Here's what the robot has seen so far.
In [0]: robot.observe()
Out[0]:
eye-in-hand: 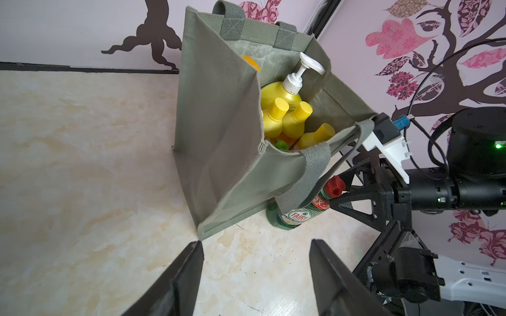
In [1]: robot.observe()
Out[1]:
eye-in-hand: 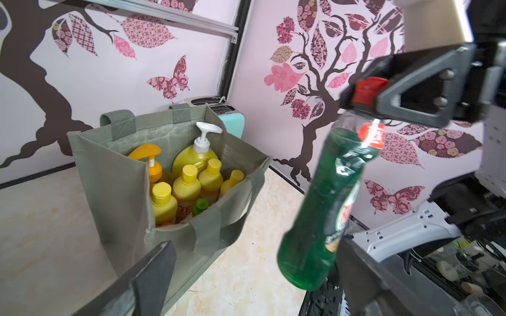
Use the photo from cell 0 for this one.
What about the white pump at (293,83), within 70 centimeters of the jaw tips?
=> Yes
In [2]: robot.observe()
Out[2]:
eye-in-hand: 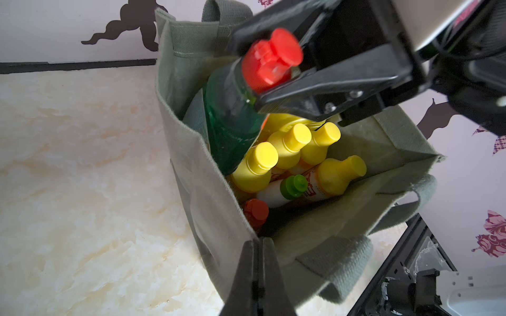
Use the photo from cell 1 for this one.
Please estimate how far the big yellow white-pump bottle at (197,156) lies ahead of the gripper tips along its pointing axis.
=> 29.3 centimeters
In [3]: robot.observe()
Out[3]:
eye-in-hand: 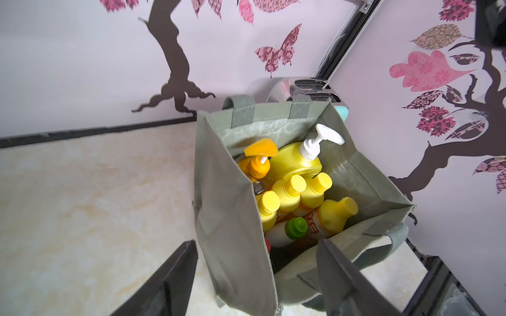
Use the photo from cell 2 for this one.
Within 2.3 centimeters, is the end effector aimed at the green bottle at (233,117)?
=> No
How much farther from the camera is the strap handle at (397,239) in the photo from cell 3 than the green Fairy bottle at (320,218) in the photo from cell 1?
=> 4.8 centimeters
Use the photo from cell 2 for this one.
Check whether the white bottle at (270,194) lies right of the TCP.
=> Yes
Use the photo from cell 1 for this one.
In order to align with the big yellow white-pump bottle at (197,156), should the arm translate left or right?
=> Left
